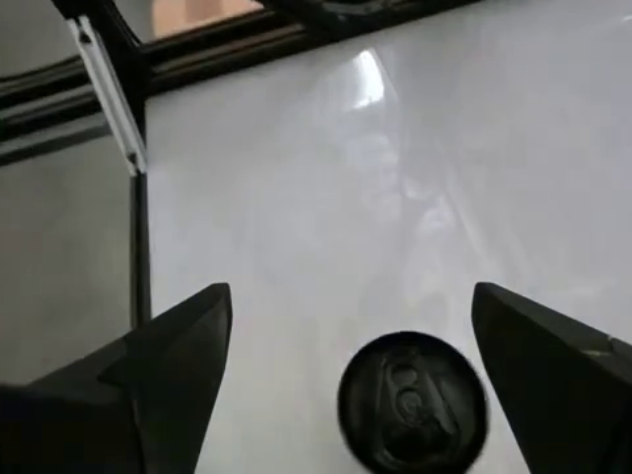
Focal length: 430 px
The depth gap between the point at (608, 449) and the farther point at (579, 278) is 25.4 cm.
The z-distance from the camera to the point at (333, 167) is 40.8 cm.
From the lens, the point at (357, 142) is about 41.7 cm away.
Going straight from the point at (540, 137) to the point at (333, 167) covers 18.7 cm.
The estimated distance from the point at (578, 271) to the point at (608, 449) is 29.7 cm.
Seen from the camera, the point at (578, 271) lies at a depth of 32.6 cm.
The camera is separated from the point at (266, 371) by 33.1 cm.
